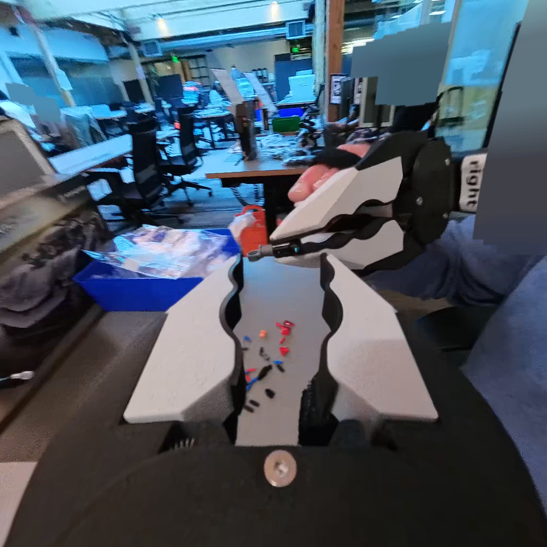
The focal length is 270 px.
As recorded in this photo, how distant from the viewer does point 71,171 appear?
2.12m

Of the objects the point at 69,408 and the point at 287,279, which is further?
the point at 287,279

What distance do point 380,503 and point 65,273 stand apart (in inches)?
27.54

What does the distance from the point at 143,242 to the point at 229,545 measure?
67.9 centimetres

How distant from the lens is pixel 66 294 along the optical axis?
57.3 cm

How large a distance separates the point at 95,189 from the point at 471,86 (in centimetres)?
476.3

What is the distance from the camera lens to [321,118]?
3234 mm

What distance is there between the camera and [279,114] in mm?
3279

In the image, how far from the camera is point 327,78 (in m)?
3.39

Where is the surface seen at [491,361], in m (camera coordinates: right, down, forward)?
(0.251, 0.101, 0.294)

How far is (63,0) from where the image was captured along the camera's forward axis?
5.22 m

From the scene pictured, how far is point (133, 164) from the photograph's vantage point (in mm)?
2156

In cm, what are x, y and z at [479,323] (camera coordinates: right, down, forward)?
(35.4, 8.6, 44.0)

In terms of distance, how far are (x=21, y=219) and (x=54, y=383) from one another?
0.30m

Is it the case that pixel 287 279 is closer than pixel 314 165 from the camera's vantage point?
No

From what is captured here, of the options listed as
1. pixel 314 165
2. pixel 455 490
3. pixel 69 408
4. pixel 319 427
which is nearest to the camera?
pixel 455 490

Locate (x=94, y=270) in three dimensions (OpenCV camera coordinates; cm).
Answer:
(-39.8, -0.6, 60.6)

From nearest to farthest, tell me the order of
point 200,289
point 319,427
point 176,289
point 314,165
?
point 200,289, point 314,165, point 319,427, point 176,289

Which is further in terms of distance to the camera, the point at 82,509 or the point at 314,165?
the point at 314,165

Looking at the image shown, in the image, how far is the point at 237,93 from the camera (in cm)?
197.7

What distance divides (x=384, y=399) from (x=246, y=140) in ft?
6.36

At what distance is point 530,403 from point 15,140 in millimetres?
1094

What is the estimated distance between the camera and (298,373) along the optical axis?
0.43m
